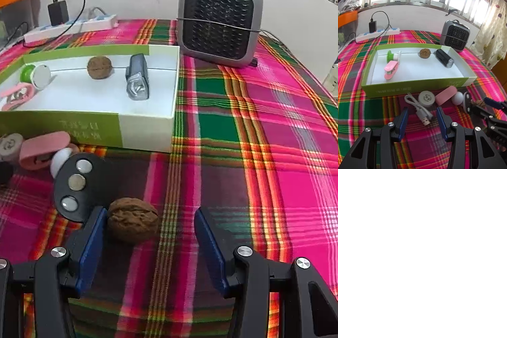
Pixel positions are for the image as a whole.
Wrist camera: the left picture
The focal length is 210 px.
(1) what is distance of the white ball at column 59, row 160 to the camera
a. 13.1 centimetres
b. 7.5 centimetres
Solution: a
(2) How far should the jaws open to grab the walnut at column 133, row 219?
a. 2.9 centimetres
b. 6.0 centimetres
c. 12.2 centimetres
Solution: a
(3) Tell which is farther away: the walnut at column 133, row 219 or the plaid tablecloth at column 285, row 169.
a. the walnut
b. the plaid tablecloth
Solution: b
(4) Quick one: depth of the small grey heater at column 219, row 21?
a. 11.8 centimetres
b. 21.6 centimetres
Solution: b
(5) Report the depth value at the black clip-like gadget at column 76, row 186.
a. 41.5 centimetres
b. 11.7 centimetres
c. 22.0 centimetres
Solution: b
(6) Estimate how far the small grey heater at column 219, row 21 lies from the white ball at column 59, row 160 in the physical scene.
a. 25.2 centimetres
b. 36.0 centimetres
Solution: a
